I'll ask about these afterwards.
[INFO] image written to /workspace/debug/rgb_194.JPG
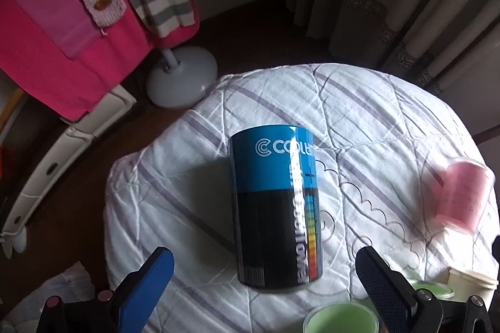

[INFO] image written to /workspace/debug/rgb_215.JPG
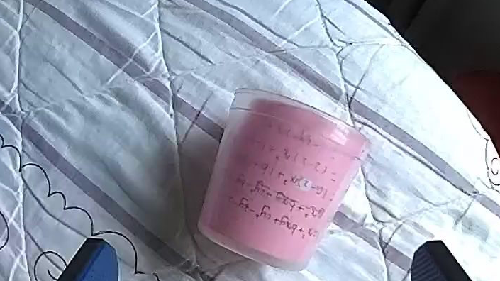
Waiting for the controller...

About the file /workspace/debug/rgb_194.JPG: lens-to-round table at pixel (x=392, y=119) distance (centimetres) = 20
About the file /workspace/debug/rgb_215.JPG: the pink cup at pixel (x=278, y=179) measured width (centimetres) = 6
